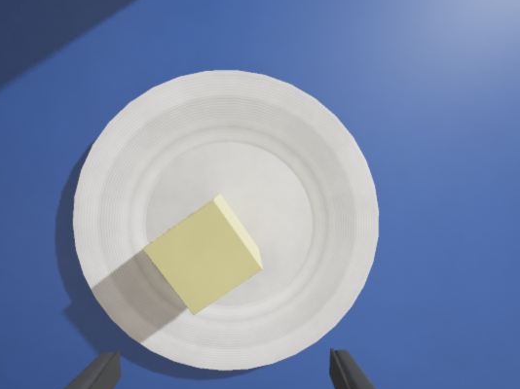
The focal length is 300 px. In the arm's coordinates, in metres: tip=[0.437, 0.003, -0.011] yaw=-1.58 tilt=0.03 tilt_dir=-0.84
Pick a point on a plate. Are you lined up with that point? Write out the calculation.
Plate: at (266, 186)
Going straight down, the gripper lands at: (233, 280)
Gap right in the image ≈ 0.026 m
Gap up in the image ≈ 0.060 m
Image right, in the arm's axes = (cos(yaw), sin(yaw)) = (cos(-1.58), sin(-1.58)) = (-0.009, -1.000)
Image up, in the arm's axes = (-sin(yaw), cos(yaw)) = (1.000, -0.009)
Move = gap right × image right + gap up × image up = 0.026 × (-0.009, -1.000) + 0.060 × (1.000, -0.009) = (0.060, -0.027) m
Target = tip + move = (0.437, 0.003) + (0.060, -0.027) = (0.497, -0.024) m
Distance to move = √(0.060² + (-0.027)²) = 0.066 m
Lined up (within 0.02 m)? 0.066 ≥ 0.02, so no
